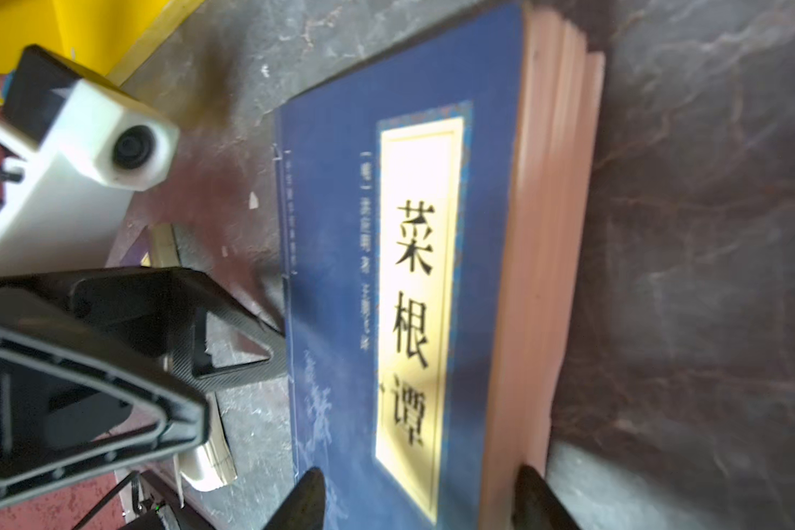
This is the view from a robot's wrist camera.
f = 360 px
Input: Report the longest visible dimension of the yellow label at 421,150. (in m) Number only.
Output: 0.092
